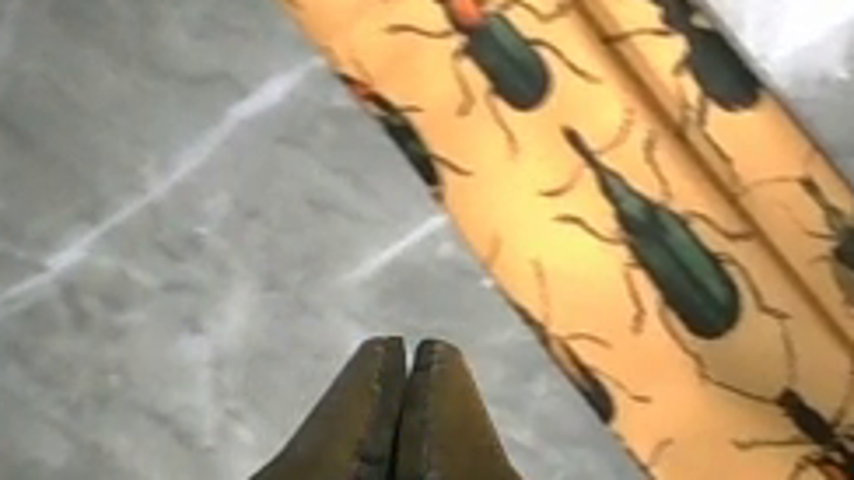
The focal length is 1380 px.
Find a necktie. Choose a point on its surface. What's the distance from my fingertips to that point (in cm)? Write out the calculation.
Where the fingertips would meet: at (406, 377), depth ≈ 14.9 cm
Necktie: at (666, 229), depth ≈ 17.8 cm
Ahead = object depth - fingertip depth = 17.8 - 14.9 = 2.9 cm
Right of the fingertips ≈ 3.2 cm
Down from the fingertips ≈ -1.5 cm
Distance = √(ahead² + right² + down²) = √(2.9² + 3.2² + (-1.5)²) = 4.6 cm
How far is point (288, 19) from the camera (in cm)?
20.4
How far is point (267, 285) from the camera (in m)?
0.219
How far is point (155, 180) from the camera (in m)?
0.222
